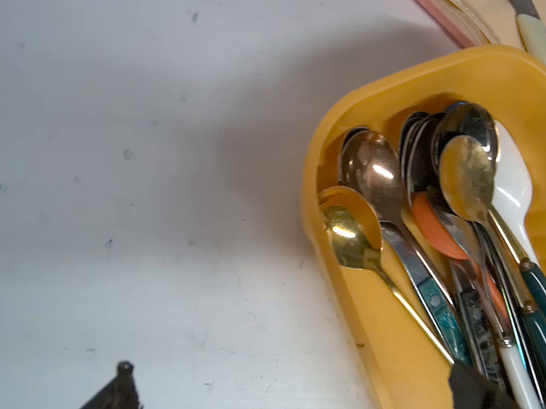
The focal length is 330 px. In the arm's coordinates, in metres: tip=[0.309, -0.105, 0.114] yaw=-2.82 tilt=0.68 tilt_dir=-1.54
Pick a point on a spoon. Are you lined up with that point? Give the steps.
Spoon: pixel (464, 160)
Spot straight below the gripper: (254, 320)
Offset right in the picture ≈ 0.117 m
Offset up in the picture ≈ 0.085 m
Picture right, in the arm's axes = (cos(yaw), sin(yaw)) = (cos(-2.82), sin(-2.82)) = (-0.949, -0.316)
Picture up, in the arm's axes = (-sin(yaw), cos(yaw)) = (0.316, -0.949)
Move = offset right · picture right + offset up · picture up = 0.117 · (-0.949, -0.316) + 0.085 · (0.316, -0.949) = (-0.084, -0.118) m
Target = tip + move = (0.309, -0.105) + (-0.084, -0.118) = (0.225, -0.223) m
Distance to move = √((-0.084)² + (-0.118)²) = 0.145 m
Lined up (within 0.02 m)? 0.145 ≥ 0.02, so no
